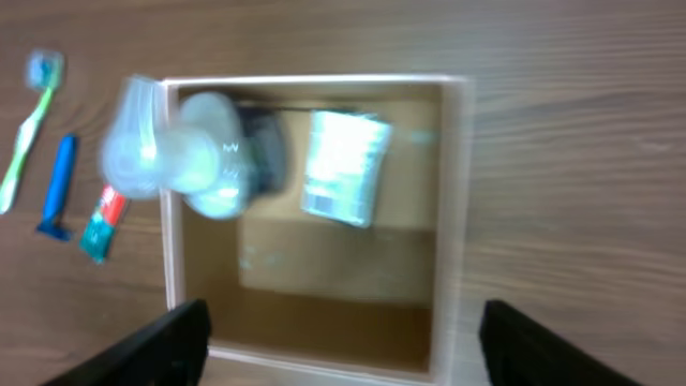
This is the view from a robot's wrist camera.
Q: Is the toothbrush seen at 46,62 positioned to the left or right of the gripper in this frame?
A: Left
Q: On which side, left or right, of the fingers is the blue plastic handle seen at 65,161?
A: Left
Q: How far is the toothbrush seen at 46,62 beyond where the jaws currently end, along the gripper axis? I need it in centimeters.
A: 29.2cm
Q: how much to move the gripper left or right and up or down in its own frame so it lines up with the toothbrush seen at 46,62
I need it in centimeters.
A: Left by 29.5cm, then up by 4.5cm
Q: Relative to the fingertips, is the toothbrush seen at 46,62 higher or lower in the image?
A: Higher
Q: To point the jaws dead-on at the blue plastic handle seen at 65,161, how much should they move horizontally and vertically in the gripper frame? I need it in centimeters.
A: Left by 28.7cm, then down by 4.9cm
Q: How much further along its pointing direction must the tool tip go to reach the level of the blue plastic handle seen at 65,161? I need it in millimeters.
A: 265mm
